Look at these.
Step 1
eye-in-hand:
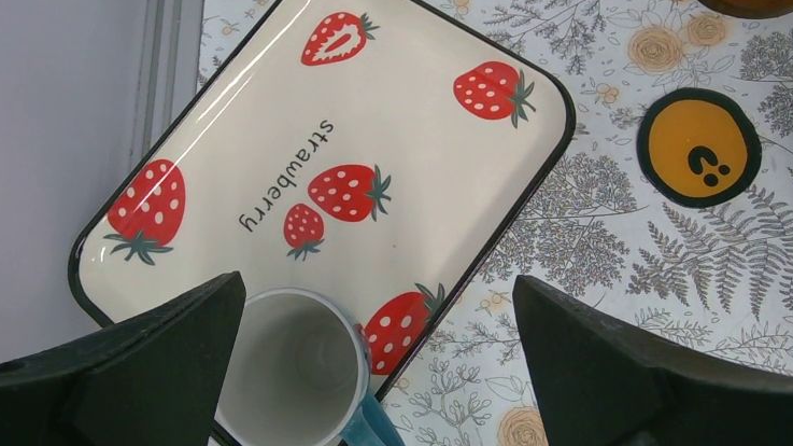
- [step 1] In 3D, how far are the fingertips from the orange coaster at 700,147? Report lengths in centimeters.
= 30.5
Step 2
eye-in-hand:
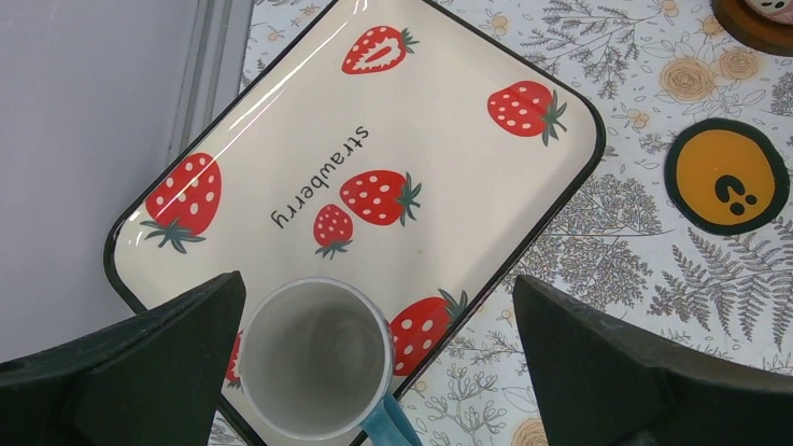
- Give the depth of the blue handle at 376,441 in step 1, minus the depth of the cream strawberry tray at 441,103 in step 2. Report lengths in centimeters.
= -14.7
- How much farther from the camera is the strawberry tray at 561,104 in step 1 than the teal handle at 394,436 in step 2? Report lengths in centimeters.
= 9.6
